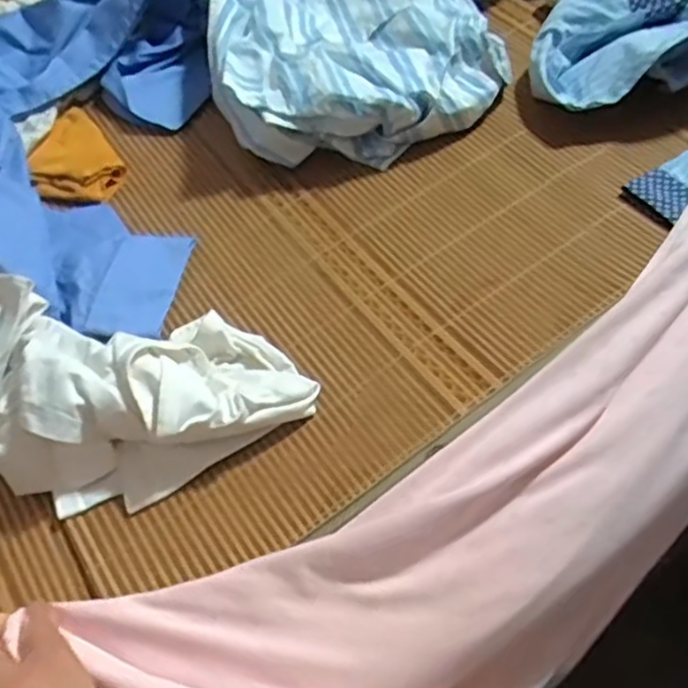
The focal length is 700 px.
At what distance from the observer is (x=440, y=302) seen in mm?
574

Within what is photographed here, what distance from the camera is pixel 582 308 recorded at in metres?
0.54

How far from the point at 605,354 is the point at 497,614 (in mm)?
197

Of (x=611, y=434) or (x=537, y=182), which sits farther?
(x=537, y=182)

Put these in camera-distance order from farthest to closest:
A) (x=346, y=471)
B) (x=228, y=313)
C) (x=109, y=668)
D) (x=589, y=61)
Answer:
1. (x=589, y=61)
2. (x=228, y=313)
3. (x=346, y=471)
4. (x=109, y=668)

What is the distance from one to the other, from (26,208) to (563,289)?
0.47 metres

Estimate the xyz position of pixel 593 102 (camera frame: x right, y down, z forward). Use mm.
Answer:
(233, -227, 637)

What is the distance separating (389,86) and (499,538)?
1.382ft

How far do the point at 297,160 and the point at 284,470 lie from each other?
31.7 cm

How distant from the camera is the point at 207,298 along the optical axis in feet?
2.05

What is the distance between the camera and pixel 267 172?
2.315 ft

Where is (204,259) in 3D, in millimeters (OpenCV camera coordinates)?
(-119, -74, 653)

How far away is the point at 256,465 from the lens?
52.4 cm

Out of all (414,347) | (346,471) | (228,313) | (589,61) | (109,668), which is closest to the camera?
(109,668)

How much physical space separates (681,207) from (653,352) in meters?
0.16

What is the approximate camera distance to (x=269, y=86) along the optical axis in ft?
2.20

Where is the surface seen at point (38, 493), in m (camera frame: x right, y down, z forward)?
(-0.216, 0.109, 0.547)

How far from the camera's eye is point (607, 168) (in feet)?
2.09

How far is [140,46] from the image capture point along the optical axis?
0.83m

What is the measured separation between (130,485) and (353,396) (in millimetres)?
170

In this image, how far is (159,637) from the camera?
44.7cm

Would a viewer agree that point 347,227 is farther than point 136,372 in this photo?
Yes
